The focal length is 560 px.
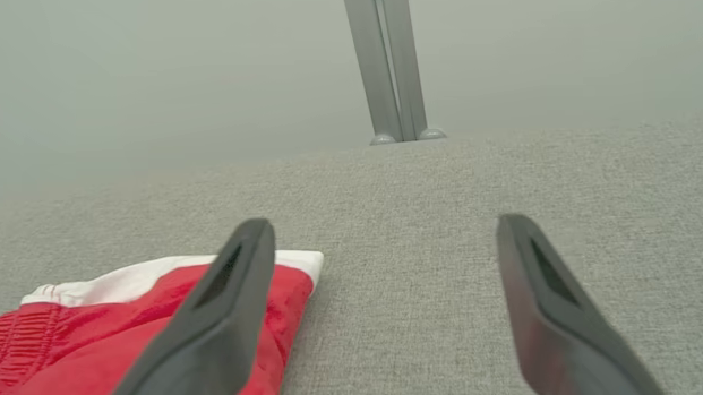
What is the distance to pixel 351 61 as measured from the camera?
2.365 ft

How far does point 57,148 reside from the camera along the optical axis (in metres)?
0.90

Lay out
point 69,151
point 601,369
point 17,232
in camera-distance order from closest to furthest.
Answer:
point 601,369, point 17,232, point 69,151

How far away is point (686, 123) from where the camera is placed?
15.22 inches

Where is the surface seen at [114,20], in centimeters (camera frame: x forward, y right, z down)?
(75.6, -31.8, -23.8)

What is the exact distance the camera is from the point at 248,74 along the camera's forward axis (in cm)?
76.0

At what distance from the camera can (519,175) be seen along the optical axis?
1.179 feet

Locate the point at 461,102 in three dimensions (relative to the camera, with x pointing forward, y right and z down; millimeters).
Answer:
(724, 145, -123)

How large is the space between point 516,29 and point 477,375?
52.5 centimetres

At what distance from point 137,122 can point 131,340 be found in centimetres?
67.1

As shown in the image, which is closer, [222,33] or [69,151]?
[222,33]

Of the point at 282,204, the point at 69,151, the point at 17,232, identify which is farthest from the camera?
the point at 69,151

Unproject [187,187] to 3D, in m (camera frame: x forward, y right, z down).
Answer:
(0.457, -0.132, -0.008)

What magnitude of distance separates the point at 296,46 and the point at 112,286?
19.77 inches

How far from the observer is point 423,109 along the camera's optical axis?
29.12 inches

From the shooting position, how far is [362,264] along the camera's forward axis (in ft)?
1.02

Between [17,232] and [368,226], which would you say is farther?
[17,232]

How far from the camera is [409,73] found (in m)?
0.72

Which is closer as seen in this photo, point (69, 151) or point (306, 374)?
point (306, 374)

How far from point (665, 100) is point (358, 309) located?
56.6 centimetres

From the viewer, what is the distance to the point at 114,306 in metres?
0.28

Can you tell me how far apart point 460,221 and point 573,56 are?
1.419ft

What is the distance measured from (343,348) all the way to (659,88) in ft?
1.91
